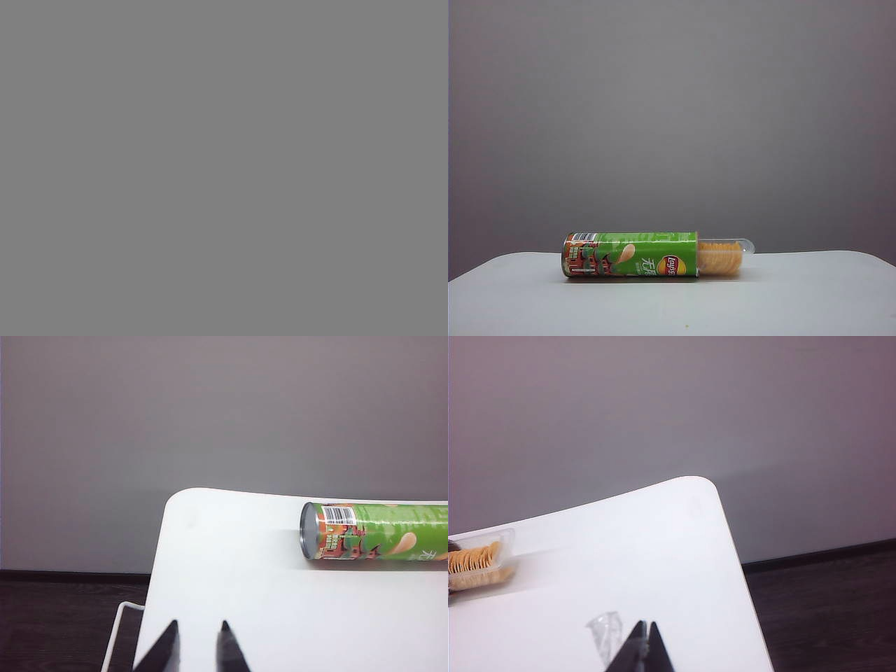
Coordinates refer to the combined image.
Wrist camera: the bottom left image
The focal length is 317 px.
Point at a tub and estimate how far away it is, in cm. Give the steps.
Position in the image: (378, 532)
Endpoints: (373, 558), (374, 504)
Apparent size = sqrt((374 - 373)^2 + (558 - 504)^2) = 54 px
Real size: about 6.0 cm
Depth = focal length * real size / apparent size = 317 * 6.0 / 54 = 35.2 cm
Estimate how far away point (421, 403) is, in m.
0.74
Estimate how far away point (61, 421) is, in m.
0.77
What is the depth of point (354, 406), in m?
0.74
